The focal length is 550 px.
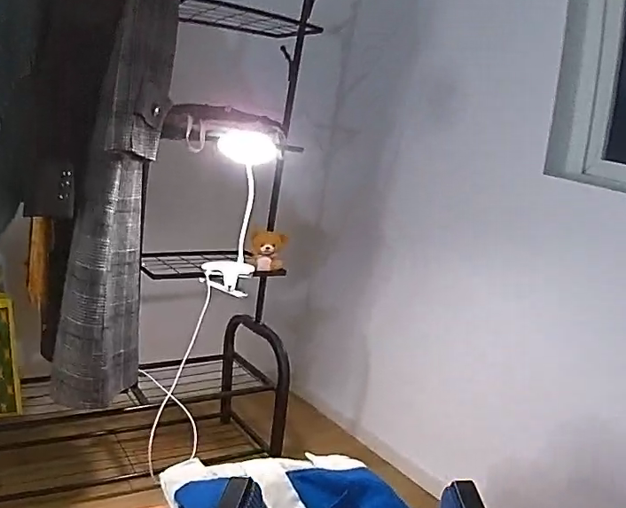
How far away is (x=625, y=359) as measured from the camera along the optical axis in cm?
97.7

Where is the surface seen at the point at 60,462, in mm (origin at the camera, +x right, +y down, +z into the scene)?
(-679, 519, 1251)

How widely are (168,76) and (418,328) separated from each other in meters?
0.945

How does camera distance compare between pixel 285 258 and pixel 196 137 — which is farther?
pixel 285 258

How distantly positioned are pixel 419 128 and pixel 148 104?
842 millimetres

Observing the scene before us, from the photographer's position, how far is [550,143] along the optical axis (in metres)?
1.158

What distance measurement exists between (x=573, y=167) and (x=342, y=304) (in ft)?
2.851

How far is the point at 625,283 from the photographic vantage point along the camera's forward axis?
993 millimetres

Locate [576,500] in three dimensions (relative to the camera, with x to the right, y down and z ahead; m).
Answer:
(0.599, 0.537, 1.029)

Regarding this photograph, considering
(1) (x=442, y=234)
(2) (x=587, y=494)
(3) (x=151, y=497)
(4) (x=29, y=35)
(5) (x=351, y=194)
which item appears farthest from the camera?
(5) (x=351, y=194)

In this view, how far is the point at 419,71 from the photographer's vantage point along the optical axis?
1498mm

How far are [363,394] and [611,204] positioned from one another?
972 millimetres

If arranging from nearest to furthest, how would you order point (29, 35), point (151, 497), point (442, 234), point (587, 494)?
point (29, 35) < point (587, 494) < point (151, 497) < point (442, 234)

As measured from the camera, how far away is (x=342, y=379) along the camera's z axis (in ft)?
5.752

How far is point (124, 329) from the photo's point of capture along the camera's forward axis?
1.058 metres

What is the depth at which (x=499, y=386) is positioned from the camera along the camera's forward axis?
1.244m

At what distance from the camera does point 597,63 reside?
3.710 ft

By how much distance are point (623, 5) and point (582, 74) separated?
0.222 meters

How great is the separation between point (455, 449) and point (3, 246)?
4.092 ft

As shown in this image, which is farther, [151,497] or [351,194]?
[351,194]

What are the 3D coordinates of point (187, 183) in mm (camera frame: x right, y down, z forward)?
(-343, -200, 1469)

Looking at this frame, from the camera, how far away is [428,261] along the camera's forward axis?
1462 millimetres

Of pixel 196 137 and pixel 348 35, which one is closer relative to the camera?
pixel 196 137
